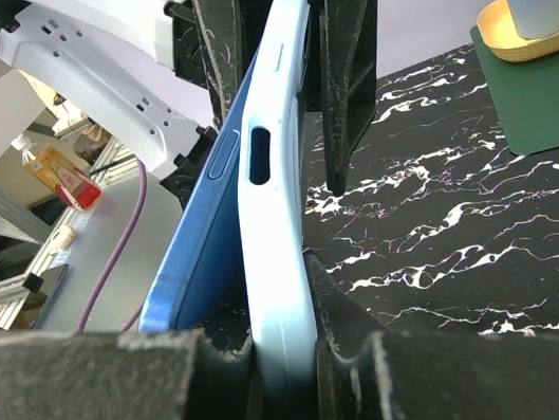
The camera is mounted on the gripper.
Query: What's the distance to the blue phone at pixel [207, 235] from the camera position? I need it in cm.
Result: ~9.2 cm
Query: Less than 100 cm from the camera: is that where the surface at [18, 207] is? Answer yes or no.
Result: no
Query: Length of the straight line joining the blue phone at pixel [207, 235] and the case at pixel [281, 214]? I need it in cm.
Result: ~1.7 cm
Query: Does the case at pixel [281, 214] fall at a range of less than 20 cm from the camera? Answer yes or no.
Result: yes
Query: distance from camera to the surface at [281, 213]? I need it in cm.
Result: ~9.0 cm
